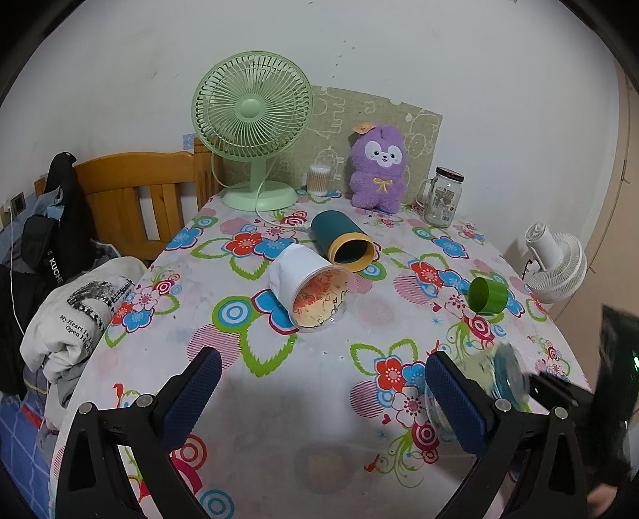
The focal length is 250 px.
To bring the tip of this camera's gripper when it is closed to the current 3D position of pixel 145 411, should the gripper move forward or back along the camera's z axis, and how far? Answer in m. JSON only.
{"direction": "back", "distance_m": 0.073}

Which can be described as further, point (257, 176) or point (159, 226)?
point (159, 226)

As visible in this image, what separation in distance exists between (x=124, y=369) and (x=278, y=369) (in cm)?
16.3

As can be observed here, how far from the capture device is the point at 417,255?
41.9 centimetres

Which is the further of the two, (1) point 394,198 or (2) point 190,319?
(1) point 394,198

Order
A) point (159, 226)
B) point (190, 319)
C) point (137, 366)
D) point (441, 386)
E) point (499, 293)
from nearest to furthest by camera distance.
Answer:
point (441, 386) < point (137, 366) < point (190, 319) < point (499, 293) < point (159, 226)

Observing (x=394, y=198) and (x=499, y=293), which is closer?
(x=499, y=293)

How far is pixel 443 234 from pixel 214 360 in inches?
21.96

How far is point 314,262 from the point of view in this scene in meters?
0.24

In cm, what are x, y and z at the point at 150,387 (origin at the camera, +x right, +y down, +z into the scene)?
(-15.8, 10.0, 17.0)

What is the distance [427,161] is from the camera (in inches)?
22.92

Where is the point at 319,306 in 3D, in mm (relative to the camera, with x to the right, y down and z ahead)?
(-2, 32, 282)

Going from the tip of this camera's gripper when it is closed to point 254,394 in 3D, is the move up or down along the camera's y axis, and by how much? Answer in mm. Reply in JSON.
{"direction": "down", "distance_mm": 65}

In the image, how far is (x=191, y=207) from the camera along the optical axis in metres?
0.63

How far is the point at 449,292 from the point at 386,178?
12.23 inches

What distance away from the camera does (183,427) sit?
0.214 ft

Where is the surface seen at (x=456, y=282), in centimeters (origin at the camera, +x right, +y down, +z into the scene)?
(22.4, 0.6, 36.6)

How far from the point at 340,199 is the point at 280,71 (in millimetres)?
350

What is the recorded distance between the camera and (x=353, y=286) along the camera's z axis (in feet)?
1.07

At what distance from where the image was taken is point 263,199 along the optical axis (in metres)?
0.48

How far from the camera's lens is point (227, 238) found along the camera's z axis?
388mm

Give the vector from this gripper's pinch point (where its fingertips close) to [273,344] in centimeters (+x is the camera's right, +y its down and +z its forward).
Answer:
(-4.8, 3.1, 10.7)

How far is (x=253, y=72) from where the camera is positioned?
0.951 feet

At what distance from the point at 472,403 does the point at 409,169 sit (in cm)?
66.2

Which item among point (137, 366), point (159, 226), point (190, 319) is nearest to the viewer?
point (137, 366)

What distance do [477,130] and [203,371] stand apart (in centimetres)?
80.9

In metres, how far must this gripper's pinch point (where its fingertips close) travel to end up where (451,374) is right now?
0.07
